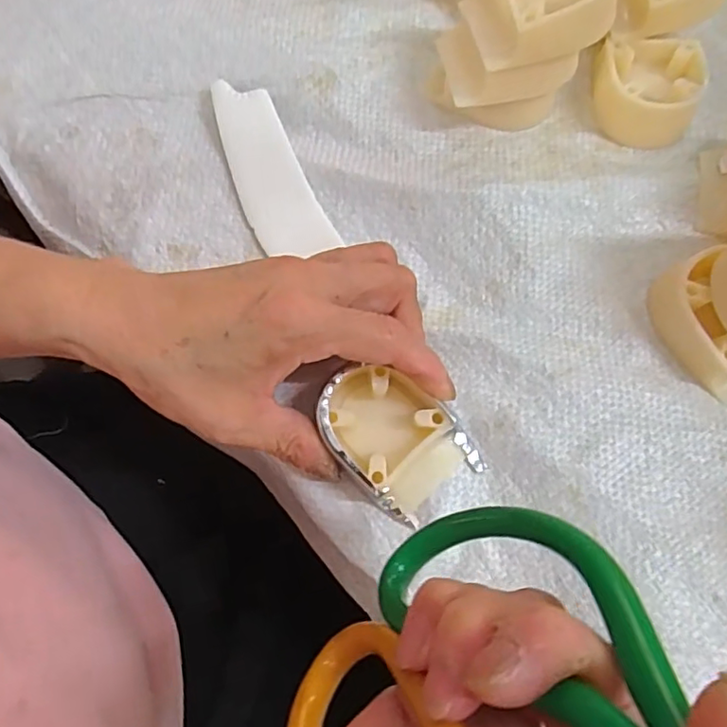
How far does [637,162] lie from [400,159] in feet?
0.380

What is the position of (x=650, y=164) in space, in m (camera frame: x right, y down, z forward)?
(0.140, -0.097, 0.289)

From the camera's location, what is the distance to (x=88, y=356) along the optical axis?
0.218 m

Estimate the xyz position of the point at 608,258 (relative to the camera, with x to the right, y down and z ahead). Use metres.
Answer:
(0.113, -0.048, 0.272)

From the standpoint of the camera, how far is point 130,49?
0.306 metres

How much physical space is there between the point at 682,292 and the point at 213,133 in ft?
0.769

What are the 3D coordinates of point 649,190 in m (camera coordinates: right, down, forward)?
(0.136, -0.082, 0.280)

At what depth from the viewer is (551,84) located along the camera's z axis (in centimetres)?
27.5

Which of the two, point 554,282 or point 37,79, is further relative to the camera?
point 37,79

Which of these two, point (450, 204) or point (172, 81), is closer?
point (450, 204)

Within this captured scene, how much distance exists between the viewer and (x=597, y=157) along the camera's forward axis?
29.1 centimetres

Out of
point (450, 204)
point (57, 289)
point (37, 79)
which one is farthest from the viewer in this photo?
point (37, 79)

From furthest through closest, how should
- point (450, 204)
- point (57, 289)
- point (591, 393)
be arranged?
point (450, 204)
point (591, 393)
point (57, 289)

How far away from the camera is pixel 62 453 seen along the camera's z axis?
0.332m

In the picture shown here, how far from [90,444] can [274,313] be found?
198 millimetres

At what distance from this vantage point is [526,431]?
0.246 metres

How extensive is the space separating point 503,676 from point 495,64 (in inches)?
9.51

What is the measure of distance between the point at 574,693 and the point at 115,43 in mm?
345

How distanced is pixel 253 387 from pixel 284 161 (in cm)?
12.8

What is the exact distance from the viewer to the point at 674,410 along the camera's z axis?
24.8 centimetres

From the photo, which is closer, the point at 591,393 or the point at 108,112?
the point at 591,393

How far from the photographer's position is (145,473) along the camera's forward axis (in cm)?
34.1

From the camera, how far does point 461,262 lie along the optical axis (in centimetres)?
27.6
